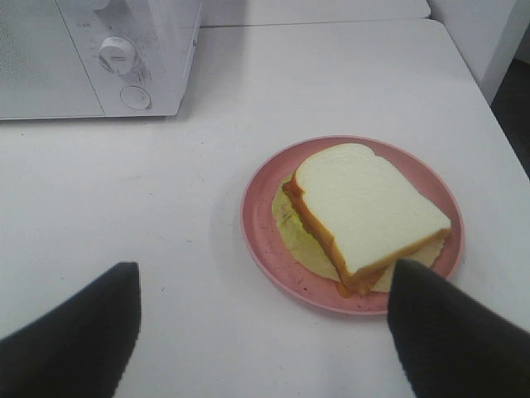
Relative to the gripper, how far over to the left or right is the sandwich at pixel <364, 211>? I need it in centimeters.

9.6cm right

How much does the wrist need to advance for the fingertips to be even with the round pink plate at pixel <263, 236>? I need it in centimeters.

26.6cm

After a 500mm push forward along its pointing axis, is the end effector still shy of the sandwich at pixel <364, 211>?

no

